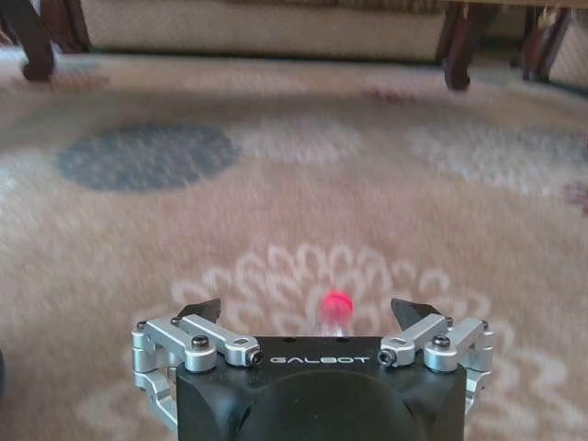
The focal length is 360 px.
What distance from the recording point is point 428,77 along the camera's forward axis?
5.285 ft

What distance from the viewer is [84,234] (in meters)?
0.513

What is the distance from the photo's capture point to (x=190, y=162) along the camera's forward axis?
73.3 cm

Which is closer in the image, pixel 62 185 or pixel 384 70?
pixel 62 185

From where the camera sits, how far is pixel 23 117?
35.74 inches

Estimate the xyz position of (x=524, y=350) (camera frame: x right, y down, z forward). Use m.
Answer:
(0.252, 0.137, 0.382)

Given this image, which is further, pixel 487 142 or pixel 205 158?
pixel 487 142

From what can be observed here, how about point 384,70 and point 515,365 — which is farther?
point 384,70

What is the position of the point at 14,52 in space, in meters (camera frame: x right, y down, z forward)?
(-1.223, -0.757, 1.581)

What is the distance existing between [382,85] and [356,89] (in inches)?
5.91

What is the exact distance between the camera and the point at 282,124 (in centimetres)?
95.8

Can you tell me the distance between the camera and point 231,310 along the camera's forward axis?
1.344 feet

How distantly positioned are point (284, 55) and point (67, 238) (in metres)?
1.514

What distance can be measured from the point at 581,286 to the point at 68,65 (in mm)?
1735

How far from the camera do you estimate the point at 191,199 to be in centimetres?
60.8

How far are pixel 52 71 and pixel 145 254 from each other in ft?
3.680

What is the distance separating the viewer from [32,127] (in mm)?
856
